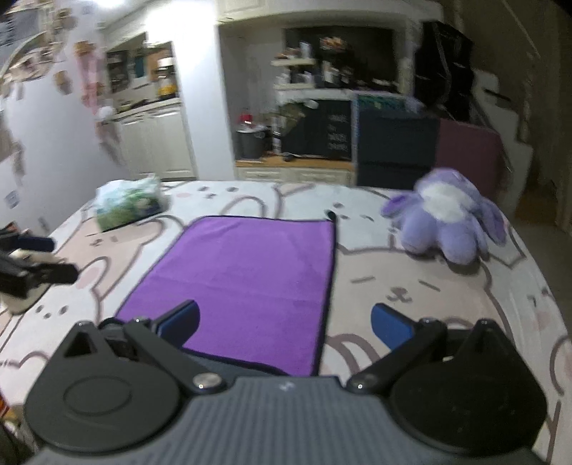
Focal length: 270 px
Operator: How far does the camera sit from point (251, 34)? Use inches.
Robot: Approx. 72.9 inches
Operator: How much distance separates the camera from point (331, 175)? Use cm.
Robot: Approx. 206.0 centimetres
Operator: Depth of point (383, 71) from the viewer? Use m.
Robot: Approx. 1.778 metres
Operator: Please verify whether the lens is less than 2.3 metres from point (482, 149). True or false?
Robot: True
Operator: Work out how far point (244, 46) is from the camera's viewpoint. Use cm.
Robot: Approx. 192.6 centimetres
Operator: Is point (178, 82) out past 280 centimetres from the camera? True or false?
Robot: False
